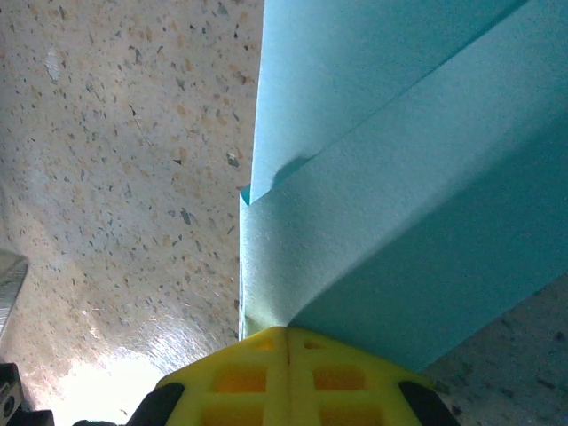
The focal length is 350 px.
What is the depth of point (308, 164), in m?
0.069
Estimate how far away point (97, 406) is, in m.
0.198
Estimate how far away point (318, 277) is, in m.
0.077
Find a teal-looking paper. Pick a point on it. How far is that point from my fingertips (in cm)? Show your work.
Where the fingertips would meet: at (290, 345), depth ≈ 9.3 cm
Teal-looking paper: at (424, 222), depth ≈ 6.1 cm
Ahead = object depth - fingertip depth = 6.1 - 9.3 = -3.2 cm
Right of the fingertips ≈ 2.3 cm
Down from the fingertips ≈ -3.4 cm
Total distance = √(ahead² + right² + down²) = √((-3.2)² + 2.3² + (-3.4)²) = 5.2 cm
